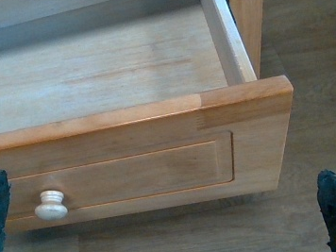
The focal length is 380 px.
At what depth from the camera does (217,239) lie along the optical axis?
0.614m

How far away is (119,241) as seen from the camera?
0.634 m

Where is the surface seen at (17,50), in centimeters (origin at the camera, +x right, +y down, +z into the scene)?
(-19.1, -9.5, 45.3)

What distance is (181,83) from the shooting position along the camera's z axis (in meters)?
0.381

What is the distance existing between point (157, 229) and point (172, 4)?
369 millimetres

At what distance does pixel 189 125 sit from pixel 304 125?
0.517 meters

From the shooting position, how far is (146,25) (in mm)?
438

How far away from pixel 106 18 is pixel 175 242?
1.214 ft

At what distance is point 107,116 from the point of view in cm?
23.7

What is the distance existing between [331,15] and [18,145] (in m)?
0.802

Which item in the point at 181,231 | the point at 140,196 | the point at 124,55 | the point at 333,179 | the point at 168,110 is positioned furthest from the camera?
the point at 181,231

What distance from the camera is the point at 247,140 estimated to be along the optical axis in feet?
0.877

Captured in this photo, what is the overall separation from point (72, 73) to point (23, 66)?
7.2cm

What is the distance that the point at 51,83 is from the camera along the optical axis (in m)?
0.413

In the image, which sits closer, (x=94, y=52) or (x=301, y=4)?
(x=94, y=52)

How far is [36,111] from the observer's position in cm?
39.4

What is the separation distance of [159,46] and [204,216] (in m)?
0.330

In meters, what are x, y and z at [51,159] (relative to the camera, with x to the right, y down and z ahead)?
(-0.080, 0.024, 0.255)

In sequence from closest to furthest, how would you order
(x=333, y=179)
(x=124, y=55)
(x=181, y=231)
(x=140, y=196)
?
(x=333, y=179)
(x=140, y=196)
(x=124, y=55)
(x=181, y=231)

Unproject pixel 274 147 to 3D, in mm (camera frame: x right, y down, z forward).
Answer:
(75, 15, 280)

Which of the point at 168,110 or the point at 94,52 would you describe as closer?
the point at 168,110

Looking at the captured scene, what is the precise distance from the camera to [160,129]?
24.2cm

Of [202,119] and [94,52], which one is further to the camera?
[94,52]
